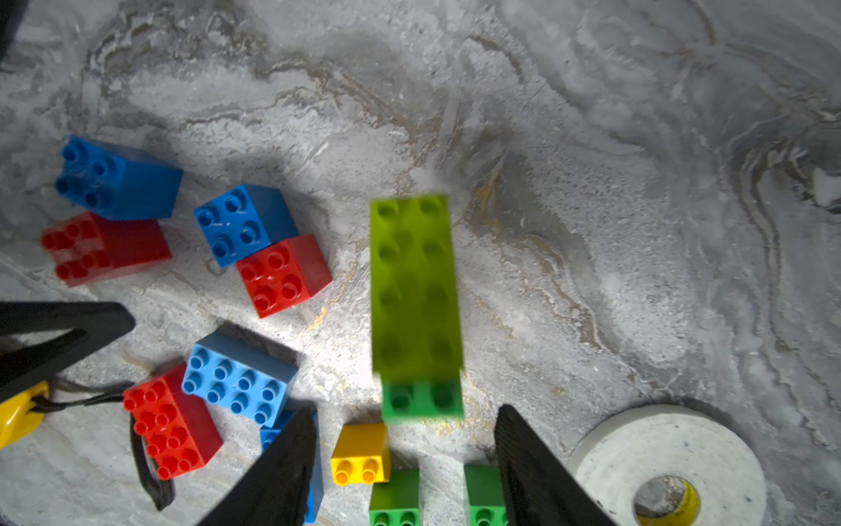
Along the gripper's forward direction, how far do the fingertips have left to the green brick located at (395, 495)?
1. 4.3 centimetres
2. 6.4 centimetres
1
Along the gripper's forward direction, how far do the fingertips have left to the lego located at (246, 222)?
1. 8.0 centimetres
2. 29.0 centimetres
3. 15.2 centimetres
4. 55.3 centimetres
1
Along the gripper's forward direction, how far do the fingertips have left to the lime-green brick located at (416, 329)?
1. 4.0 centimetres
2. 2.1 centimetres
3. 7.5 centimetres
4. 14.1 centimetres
2
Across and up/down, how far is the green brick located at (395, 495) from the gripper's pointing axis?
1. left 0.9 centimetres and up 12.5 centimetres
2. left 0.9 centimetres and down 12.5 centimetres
2
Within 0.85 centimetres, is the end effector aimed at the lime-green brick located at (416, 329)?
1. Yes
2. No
2
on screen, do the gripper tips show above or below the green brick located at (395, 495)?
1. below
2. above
2
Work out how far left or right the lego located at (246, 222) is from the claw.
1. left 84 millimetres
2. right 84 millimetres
1
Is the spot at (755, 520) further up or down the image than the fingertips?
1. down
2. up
1
